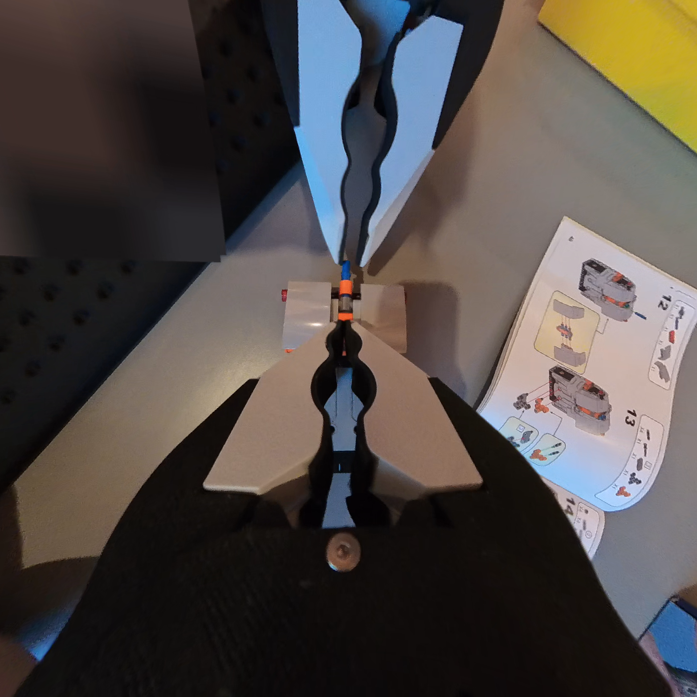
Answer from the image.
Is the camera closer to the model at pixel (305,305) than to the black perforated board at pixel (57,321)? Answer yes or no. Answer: yes
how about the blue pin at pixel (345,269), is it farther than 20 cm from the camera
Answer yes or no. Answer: no
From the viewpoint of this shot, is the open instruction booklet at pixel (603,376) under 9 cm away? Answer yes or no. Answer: no
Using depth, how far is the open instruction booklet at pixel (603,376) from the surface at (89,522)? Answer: about 37 cm
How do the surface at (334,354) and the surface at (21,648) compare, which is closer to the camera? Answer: the surface at (334,354)
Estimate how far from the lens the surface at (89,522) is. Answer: about 20 cm
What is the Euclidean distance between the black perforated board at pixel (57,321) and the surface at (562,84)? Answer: about 40 cm
